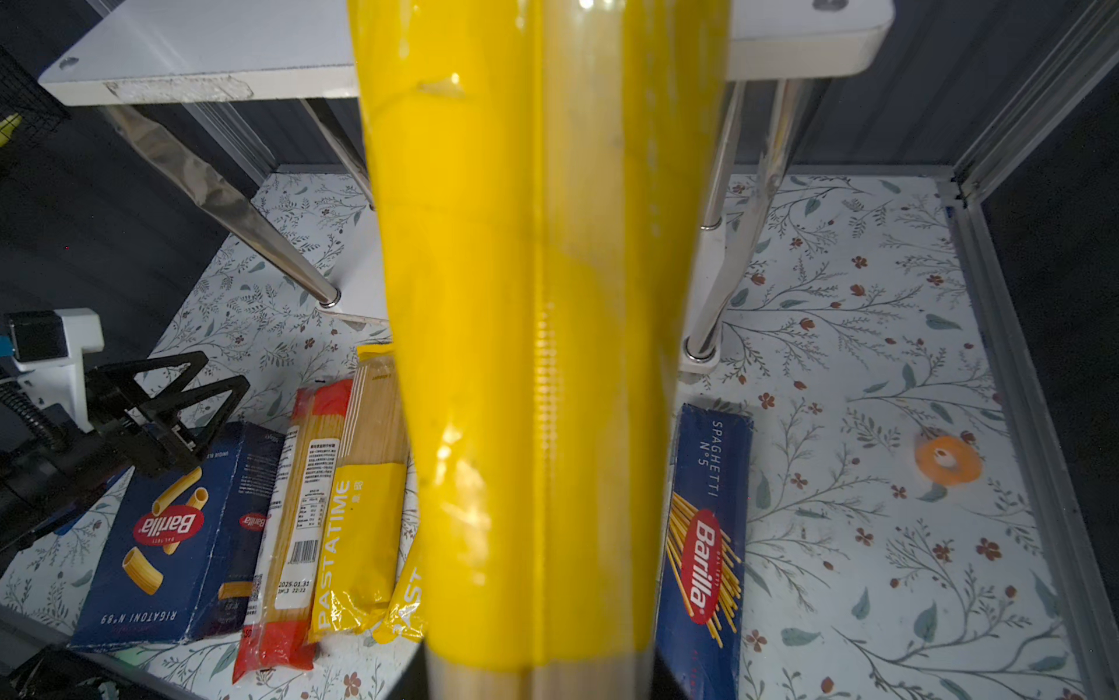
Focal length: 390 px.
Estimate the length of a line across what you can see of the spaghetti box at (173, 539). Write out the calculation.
Real size ≈ 16.4 cm
Edge pixels: (115, 520), (255, 567)
Apparent size = √((255 − 115)² + (567 − 520)²) = 148 px
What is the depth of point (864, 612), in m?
0.334
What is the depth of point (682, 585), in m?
0.331
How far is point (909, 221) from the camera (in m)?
0.485
